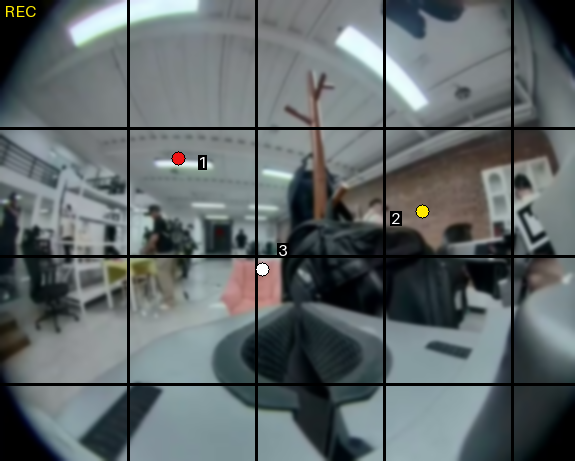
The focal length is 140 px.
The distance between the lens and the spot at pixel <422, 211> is 1.89 m.
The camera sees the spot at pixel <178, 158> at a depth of 2.16 m.
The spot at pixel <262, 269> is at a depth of 1.74 m.
